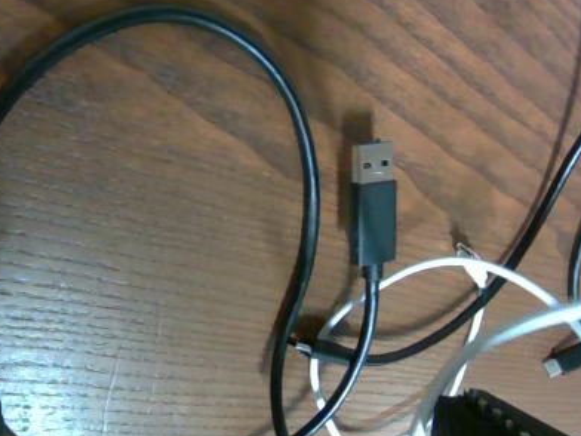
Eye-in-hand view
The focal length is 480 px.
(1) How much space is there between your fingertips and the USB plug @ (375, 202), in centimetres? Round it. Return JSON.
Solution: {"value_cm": 10}
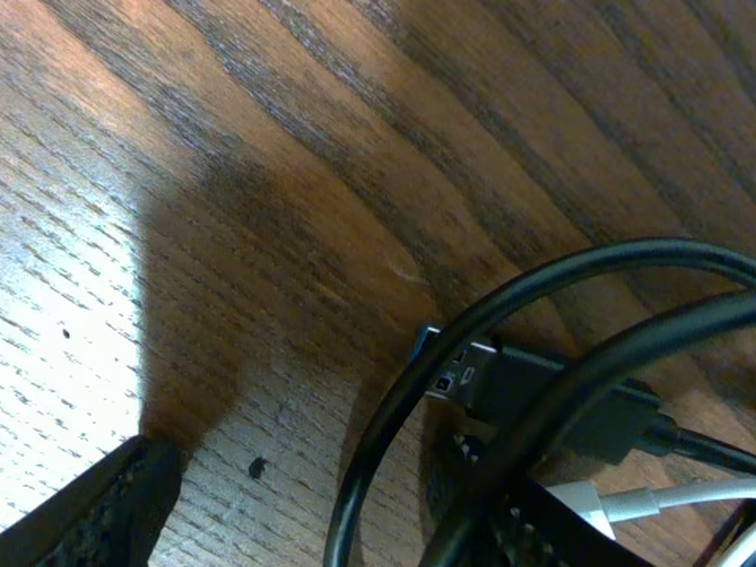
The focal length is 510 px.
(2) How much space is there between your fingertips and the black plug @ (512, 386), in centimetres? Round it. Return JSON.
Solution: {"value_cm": 4}
